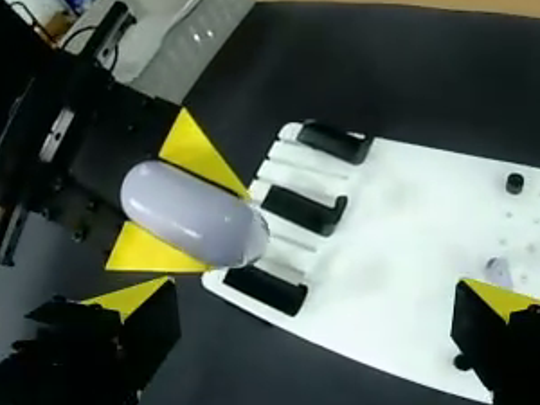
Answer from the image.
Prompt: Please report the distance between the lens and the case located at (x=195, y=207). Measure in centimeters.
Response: 11.5 cm.

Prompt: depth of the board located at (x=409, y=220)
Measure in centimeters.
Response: 24.5 cm.

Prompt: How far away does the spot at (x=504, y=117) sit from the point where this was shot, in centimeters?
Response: 24.8 cm.

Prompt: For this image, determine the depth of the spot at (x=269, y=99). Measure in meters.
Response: 0.371 m.

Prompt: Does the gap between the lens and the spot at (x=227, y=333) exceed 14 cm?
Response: Yep.

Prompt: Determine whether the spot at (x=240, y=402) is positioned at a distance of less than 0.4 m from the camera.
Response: Yep.

